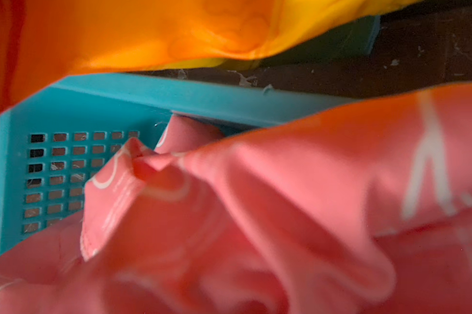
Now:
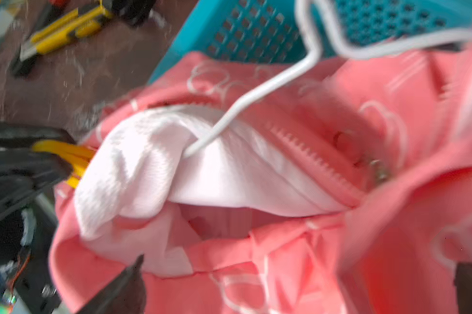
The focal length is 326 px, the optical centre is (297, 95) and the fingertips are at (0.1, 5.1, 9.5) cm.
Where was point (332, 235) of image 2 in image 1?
out of view
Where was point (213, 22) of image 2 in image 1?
[11, 189]
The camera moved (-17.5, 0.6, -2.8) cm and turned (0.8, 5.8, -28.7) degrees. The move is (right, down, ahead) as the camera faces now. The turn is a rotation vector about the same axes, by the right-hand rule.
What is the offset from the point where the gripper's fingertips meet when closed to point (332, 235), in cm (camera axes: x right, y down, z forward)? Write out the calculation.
In image 1: out of view, so can't triangulate
Depth ≈ 15.4 cm
Right of the camera ≈ 1.6 cm
Down from the camera ≈ 6.2 cm
From the fingertips = (right, down, depth) - fingertips = (1.6, 6.2, 15.4) - (0.1, 5.1, 9.5) = (1.5, 1.1, 5.9) cm
Would closing now pinch that exact spot? no
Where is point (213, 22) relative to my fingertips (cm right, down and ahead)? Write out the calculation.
In image 1: (11, 189)
Lens distortion: small
With the camera's turn undone = (11, 189) rotated by (-0.8, -5.8, 28.7) degrees = (-66, 30)
Shift in x = -66 - 213 = -279 px
Pixels from centre = -66 - 297 = -363 px
Depth = (focal length · move right - pixels from centre · move ahead) / shift = (326 · (-17.5) - (-363) · (-2.8)) / (-279) = (-5705 - 1016.4) / (-279) = -6721.4 / (-279) = 24.1 cm
Right of the camera ≈ -6.3 cm
Down from the camera ≈ -5.1 cm
From the fingertips = (right, down, depth) - fingertips = (-6.3, -5.1, 24.1) - (0.1, 5.1, 9.5) = (-6.4, -10.2, 14.6) cm
Would closing now pinch that exact spot? no
